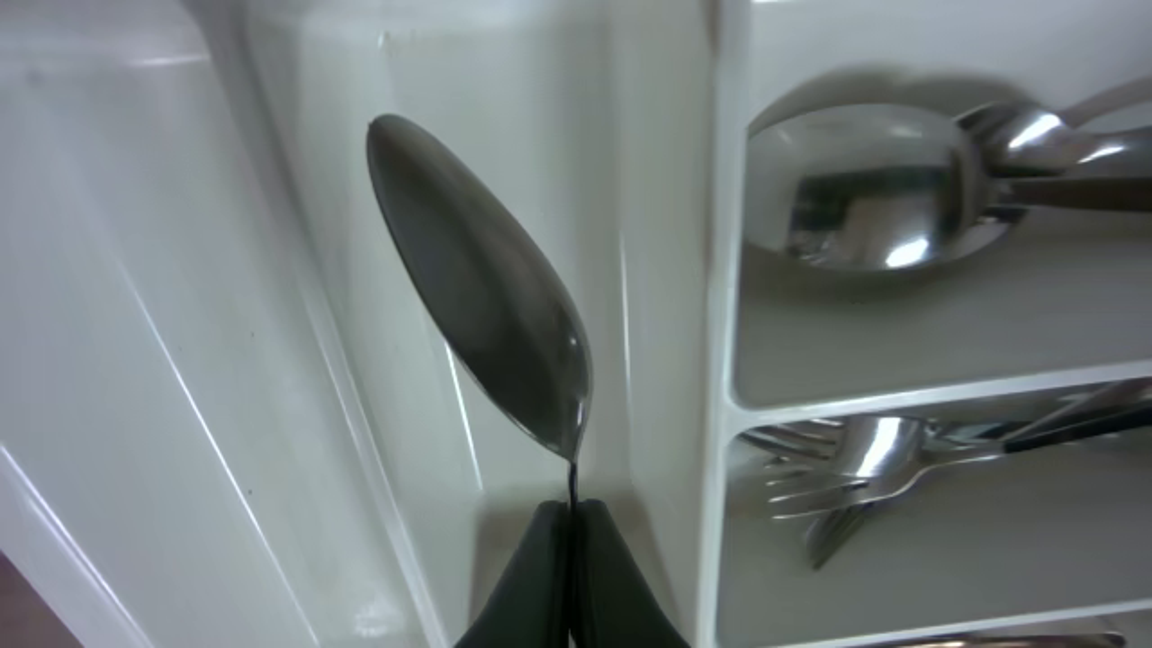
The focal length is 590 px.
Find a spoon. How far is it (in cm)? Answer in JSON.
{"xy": [866, 171], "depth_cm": 14.8}
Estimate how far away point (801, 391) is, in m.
0.141
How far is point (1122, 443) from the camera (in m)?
0.211
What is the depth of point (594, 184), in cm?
14.8
